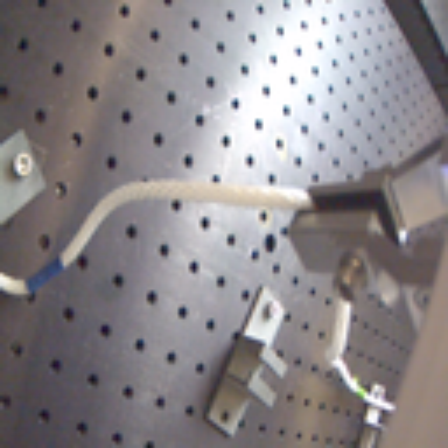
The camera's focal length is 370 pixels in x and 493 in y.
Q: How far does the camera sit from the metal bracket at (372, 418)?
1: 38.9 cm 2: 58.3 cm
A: 1
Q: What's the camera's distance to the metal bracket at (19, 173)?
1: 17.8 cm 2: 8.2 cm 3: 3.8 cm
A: 1
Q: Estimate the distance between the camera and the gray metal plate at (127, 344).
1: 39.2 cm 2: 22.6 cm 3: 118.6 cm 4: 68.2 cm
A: 2
